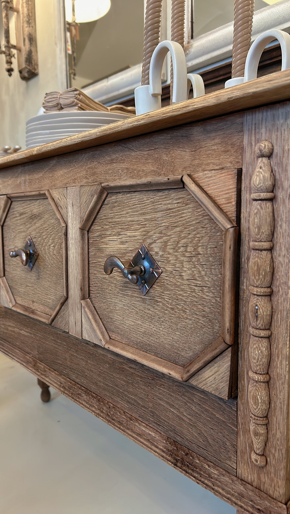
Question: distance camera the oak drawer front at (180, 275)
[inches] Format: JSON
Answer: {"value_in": 16.6}

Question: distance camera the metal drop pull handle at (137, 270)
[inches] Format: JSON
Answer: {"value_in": 17.5}

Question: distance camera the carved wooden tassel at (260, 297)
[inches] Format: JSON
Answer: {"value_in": 14.4}

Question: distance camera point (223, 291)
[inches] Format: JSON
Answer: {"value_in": 15.1}

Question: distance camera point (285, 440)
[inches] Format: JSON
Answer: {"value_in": 14.3}

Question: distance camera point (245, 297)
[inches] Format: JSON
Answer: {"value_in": 14.9}

